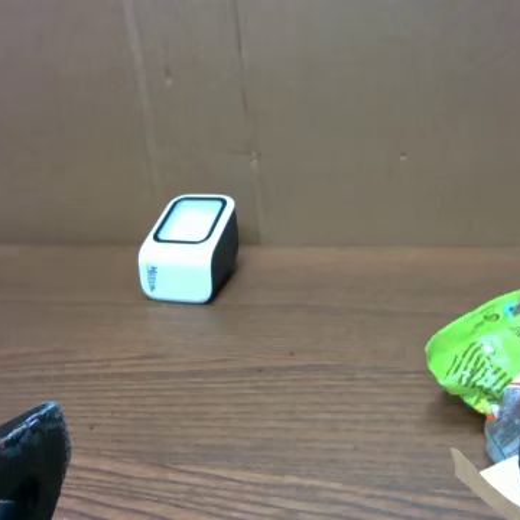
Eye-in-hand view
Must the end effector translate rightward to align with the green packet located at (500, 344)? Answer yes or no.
yes
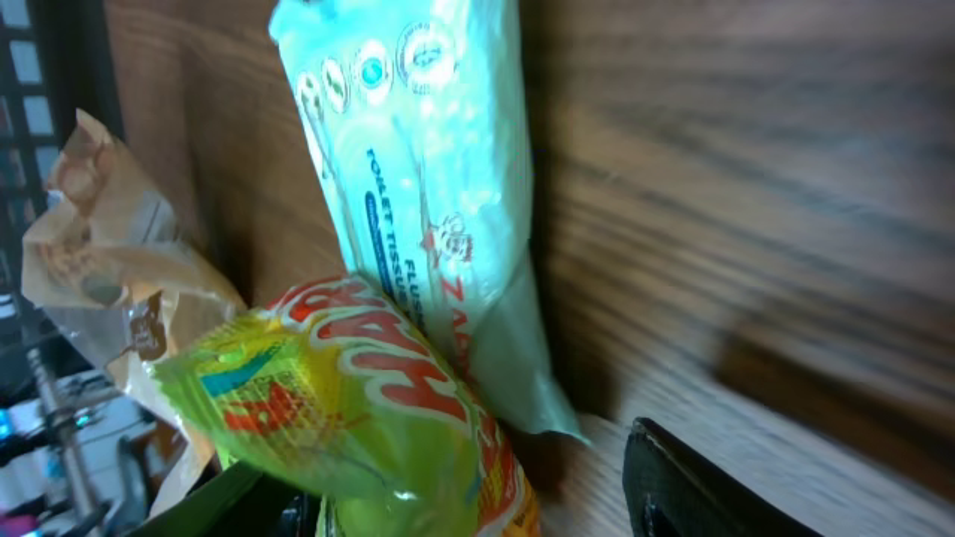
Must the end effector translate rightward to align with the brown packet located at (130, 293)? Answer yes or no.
no
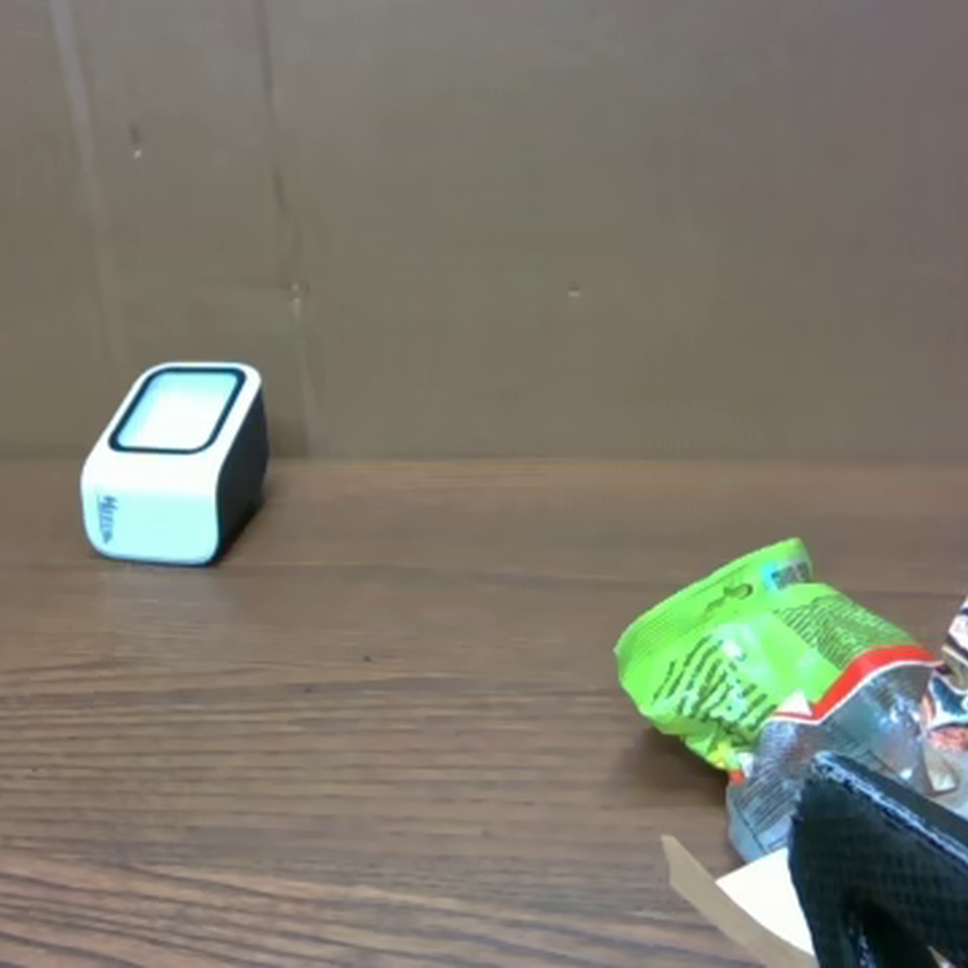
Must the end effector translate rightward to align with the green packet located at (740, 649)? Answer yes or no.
yes
